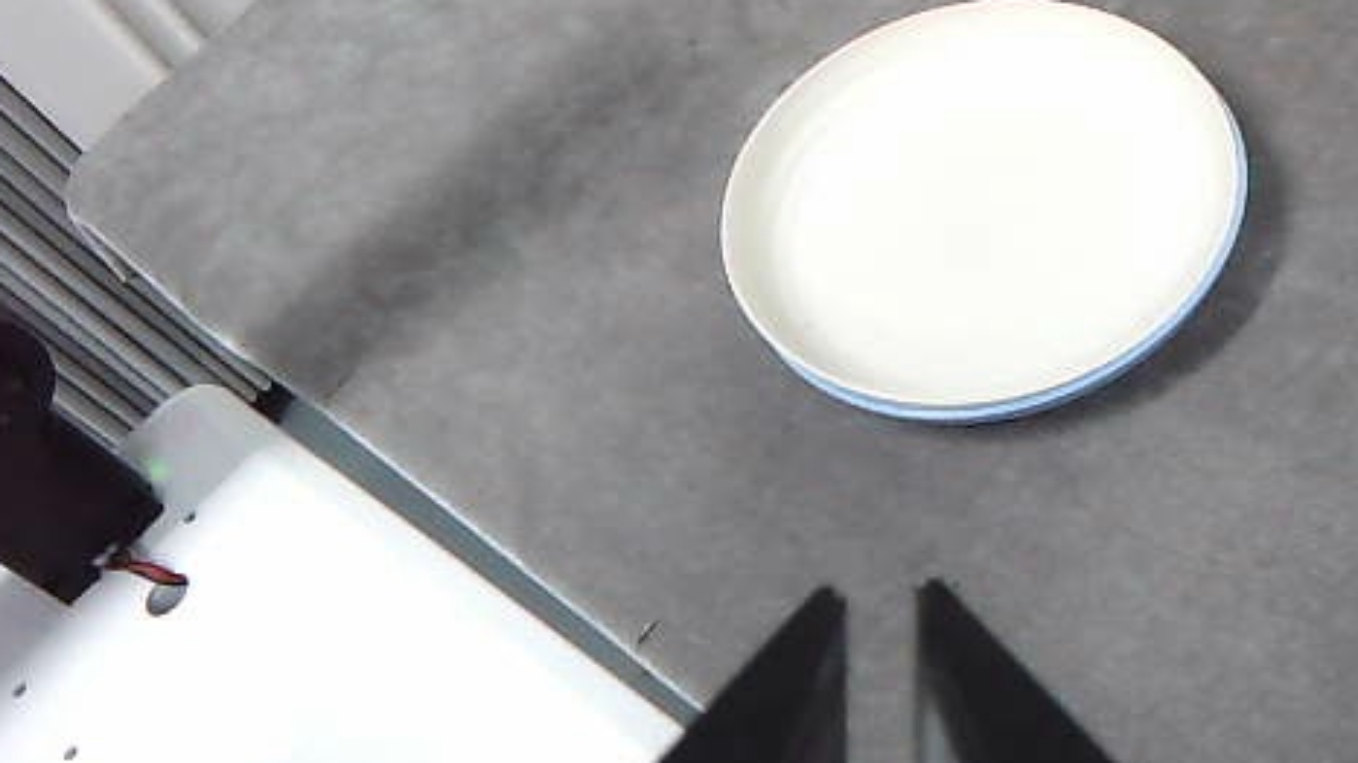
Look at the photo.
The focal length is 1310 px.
narrower than 8.2 centimetres, the white plate at pixel (980, 202)? No.
What's the depth to the white plate at pixel (980, 202) (centimetres)? A rough figure will do. Just the number. 53
